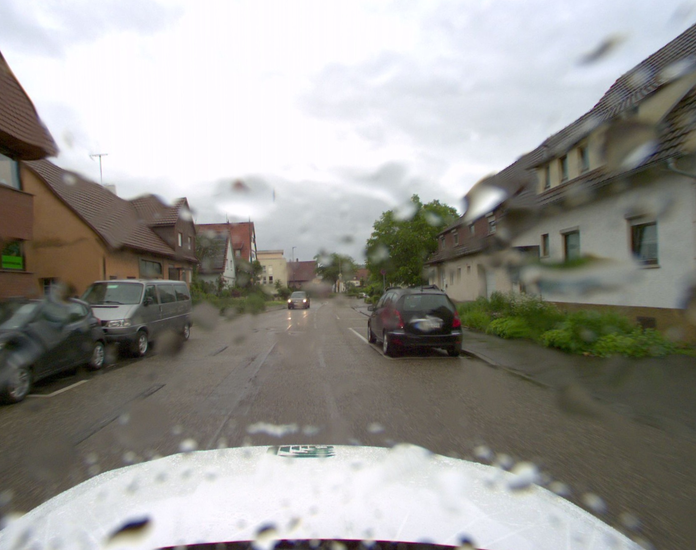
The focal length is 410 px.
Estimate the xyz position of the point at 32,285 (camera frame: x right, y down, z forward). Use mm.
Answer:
(-11200, 350, 13122)

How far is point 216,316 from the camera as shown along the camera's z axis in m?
23.9

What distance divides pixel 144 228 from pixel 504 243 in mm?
22172

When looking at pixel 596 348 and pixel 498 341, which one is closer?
pixel 596 348

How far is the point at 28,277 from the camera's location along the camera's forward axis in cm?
1290

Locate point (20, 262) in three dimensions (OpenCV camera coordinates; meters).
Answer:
(-11.43, -0.44, 12.85)

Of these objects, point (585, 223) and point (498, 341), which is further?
point (585, 223)

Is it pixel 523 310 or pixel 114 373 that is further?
pixel 523 310

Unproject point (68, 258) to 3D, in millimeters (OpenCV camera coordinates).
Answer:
(-13105, -739, 17563)

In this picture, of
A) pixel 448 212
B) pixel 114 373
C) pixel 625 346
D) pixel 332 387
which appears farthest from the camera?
pixel 448 212

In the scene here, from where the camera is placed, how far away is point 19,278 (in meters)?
12.5

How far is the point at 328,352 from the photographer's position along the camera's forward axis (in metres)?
10.1

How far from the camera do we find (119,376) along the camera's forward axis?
6950mm

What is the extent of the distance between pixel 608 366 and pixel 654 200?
502 cm

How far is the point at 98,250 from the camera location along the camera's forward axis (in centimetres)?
1771

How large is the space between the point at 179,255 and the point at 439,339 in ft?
76.6

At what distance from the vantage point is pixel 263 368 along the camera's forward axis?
7950 mm

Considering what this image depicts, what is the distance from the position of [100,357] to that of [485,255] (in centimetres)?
1831

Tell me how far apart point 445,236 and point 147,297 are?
76.9 ft

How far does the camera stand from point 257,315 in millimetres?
26132

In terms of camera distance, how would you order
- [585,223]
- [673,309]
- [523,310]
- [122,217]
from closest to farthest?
[673,309], [523,310], [585,223], [122,217]

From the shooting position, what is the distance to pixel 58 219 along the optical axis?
17628 millimetres

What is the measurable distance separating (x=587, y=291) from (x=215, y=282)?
37.2 m
